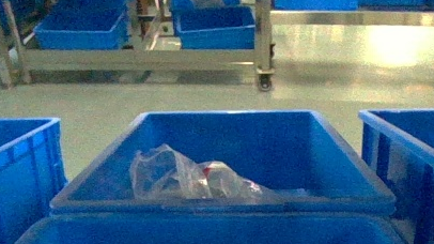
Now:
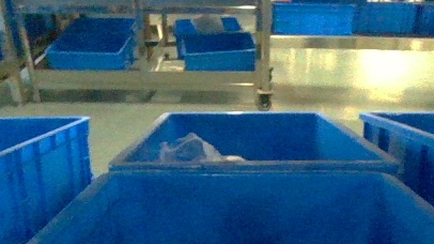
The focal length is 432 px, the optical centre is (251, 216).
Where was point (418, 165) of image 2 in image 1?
[421, 184]
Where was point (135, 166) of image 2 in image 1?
[80, 207]
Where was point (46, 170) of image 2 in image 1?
[3, 189]
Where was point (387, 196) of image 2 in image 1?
out of view
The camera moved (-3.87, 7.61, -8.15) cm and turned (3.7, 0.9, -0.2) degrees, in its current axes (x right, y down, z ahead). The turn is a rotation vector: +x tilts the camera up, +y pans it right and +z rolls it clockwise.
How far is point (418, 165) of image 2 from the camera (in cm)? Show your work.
In image 1: (421, 184)
Lens distortion: small
Corrected for the turn = (421, 184) rotated by (-3.7, -0.9, 0.2) degrees = (413, 213)
Shift in y = 213 - 165 = 48 px
Pixels from centre = 213 - 216 = -3 px
Depth = (focal length * move down - pixels from centre * move ahead) / shift = (432 * 7.61 - (-3) * (-8.15)) / 48 = (3287.52 - 24.45) / 48 = 3263.07 / 48 = 68.0 cm
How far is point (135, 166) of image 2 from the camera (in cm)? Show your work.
In image 1: (80, 207)
Lens distortion: small
Corrected for the turn = (80, 207) rotated by (-3.7, -0.9, 0.2) degrees = (72, 234)
Shift in y = 234 - 166 = 68 px
Pixels from centre = 234 - 216 = 18 px
Depth = (focal length * move down - pixels from centre * move ahead) / shift = (432 * 7.61 - 18 * (-8.15)) / 68 = (3287.52 - (-146.7)) / 68 = 3434.22 / 68 = 50.5 cm
